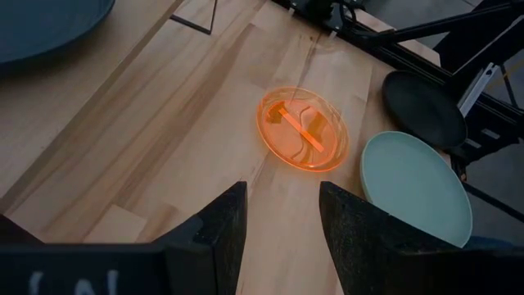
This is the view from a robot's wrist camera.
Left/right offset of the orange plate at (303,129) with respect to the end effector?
Right by 5.4 cm.

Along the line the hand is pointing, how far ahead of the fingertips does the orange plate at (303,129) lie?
32.8 cm.

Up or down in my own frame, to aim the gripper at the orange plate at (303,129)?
Down.

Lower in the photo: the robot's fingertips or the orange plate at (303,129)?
The robot's fingertips.

